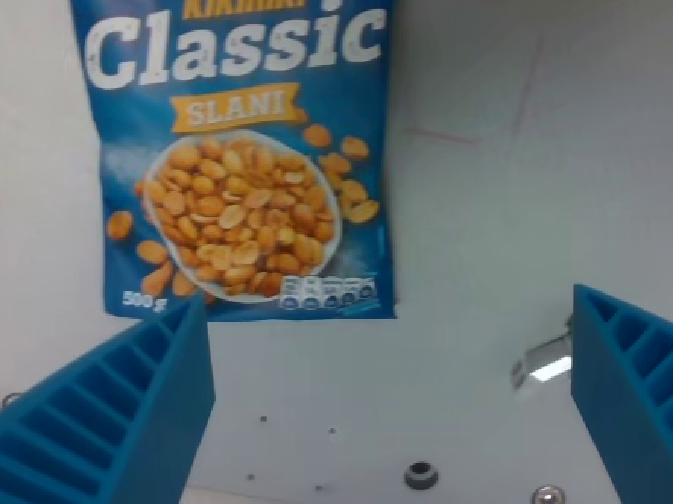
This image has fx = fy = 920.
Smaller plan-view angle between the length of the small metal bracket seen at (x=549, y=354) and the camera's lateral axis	37 deg
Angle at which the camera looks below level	69 deg
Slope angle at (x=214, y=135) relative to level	9 deg
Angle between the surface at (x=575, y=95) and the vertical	90 deg
